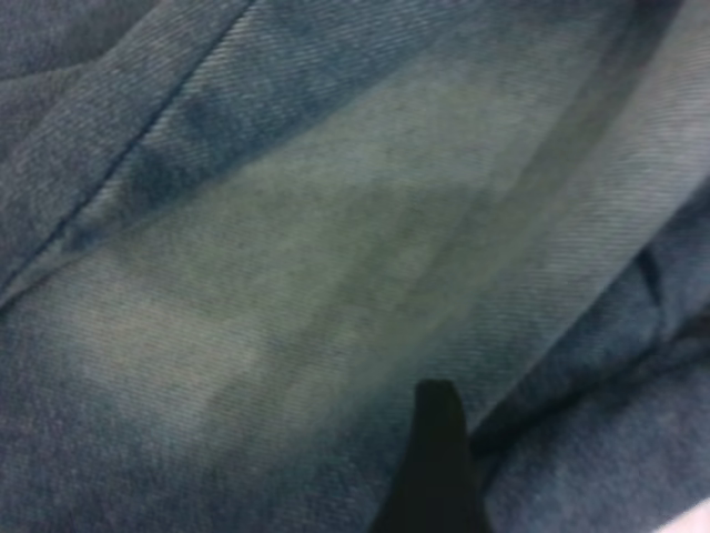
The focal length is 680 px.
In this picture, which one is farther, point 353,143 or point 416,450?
point 353,143

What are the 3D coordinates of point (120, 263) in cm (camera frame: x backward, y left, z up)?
(-14.7, 5.2, 0.2)

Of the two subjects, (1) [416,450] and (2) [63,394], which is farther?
(2) [63,394]

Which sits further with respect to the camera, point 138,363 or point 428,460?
point 138,363

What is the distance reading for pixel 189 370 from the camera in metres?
0.14

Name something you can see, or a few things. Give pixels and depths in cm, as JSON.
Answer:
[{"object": "faded denim", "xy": [277, 278], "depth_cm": 14.6}]

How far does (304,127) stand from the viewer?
0.15 meters

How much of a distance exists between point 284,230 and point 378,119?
32 mm

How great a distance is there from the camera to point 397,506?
0.09m

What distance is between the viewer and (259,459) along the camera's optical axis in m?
0.14

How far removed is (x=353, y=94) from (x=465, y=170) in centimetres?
3.0

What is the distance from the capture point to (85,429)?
13.8cm

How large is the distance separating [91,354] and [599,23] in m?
0.13

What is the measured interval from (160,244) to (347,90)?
5.3cm

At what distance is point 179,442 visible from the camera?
0.448ft

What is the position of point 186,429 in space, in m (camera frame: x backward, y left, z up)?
(-0.137, 0.035, -0.031)

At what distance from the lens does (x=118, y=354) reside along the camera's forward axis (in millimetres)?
142

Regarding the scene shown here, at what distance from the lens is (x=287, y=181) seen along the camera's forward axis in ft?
0.49
